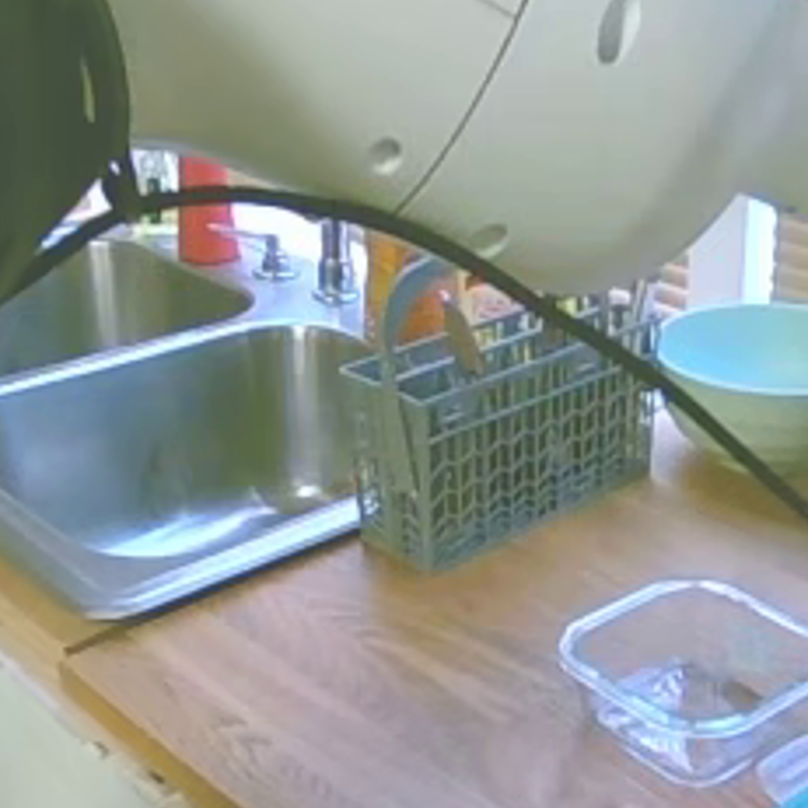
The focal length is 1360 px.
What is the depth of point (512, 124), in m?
0.278
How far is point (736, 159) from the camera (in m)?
0.311
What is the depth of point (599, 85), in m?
0.279
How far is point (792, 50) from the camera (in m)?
0.319
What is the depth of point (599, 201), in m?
0.297
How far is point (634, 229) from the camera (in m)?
0.306
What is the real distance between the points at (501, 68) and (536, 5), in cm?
1.4
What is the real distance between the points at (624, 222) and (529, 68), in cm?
4.3
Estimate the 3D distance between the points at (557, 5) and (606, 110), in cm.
2.3
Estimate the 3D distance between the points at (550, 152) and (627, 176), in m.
0.019
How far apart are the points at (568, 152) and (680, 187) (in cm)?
3.0
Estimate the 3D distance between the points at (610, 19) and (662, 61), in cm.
1.5
